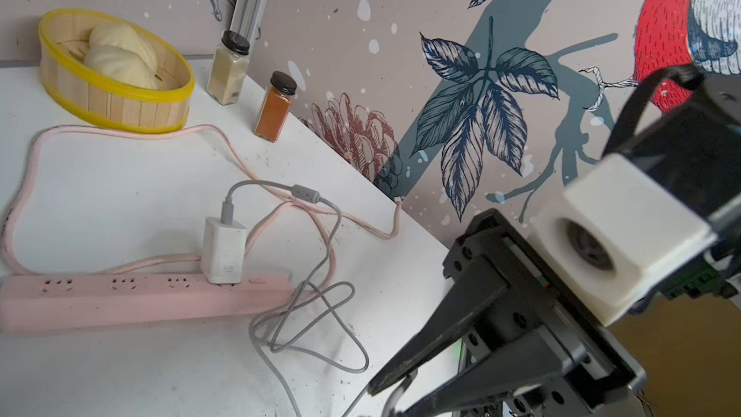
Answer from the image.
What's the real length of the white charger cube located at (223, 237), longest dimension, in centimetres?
5.8 centimetres

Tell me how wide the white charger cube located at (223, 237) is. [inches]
1.6 inches

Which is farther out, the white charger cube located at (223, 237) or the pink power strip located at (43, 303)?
the white charger cube

